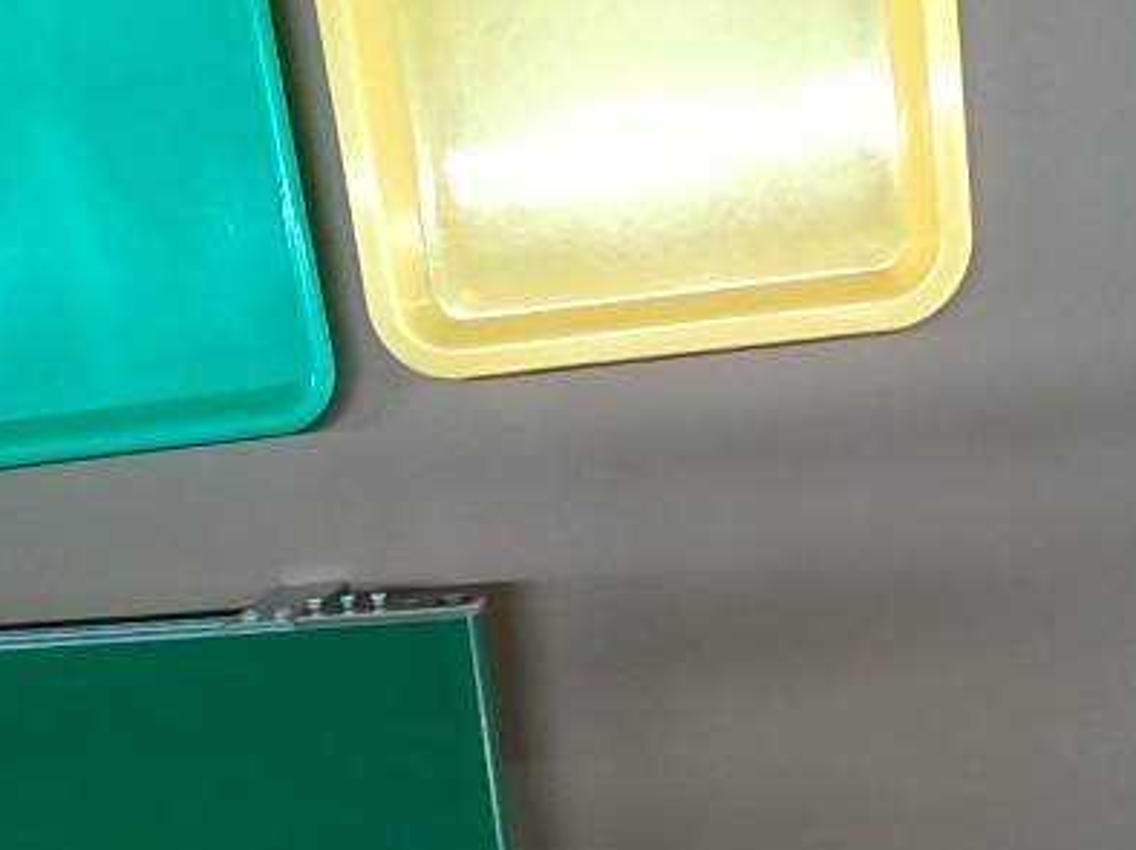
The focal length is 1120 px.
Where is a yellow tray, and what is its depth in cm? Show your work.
Pixel: (641, 47)
Opposite edges: (335, 96), (959, 53)
Span in the image = √((959 − 335)² + (96 − 53)²) = 625 px
True span ≈ 26.4 cm
Depth = focal length × true span / span in the image = 1120 × 26.4 / 625 = 47.3 cm
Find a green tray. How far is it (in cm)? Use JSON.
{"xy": [12, 96], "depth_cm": 51.6}
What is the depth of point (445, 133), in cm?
50.3
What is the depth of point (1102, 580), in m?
0.523
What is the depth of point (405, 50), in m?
0.496
